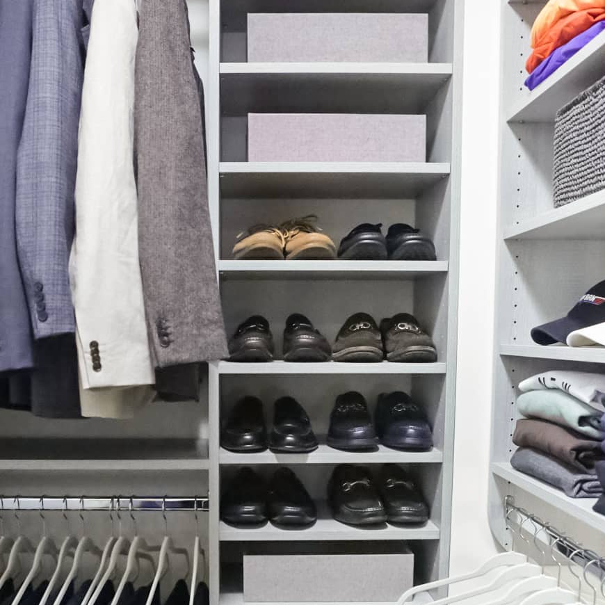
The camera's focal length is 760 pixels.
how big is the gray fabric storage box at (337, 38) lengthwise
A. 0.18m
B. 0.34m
B
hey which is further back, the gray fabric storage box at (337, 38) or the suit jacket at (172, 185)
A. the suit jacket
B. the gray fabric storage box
B
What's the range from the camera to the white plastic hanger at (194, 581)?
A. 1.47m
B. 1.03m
A
